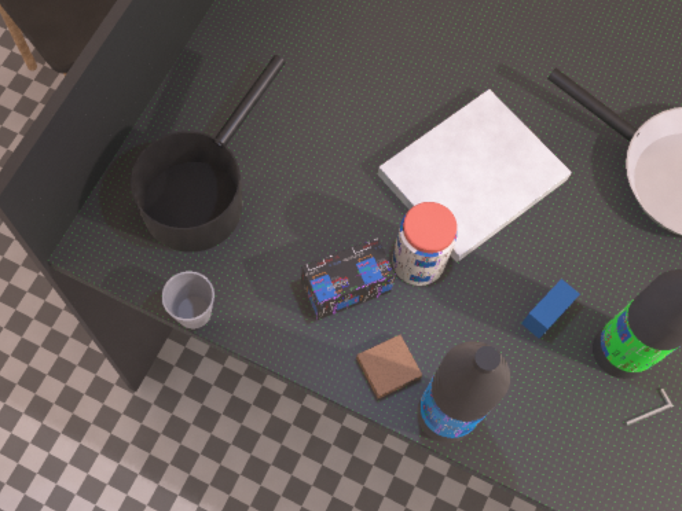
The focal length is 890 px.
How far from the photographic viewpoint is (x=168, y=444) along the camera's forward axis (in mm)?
2157

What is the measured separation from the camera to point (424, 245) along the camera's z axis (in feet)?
4.221

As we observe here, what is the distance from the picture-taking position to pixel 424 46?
5.211 ft

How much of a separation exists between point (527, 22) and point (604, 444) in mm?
749

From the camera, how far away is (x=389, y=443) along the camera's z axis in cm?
218.5

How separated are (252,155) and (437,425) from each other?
0.553 metres

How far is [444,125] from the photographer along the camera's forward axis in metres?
1.497

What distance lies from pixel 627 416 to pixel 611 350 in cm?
11.3

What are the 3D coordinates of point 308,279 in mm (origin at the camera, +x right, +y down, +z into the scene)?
(-49, 36, 1333)

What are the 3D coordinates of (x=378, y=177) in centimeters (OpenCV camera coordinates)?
(6.2, -12.8, 148.7)

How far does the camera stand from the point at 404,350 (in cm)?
135.3

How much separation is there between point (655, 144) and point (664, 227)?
0.164 meters

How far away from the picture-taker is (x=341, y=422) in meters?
2.198

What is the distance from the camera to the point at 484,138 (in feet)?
4.891

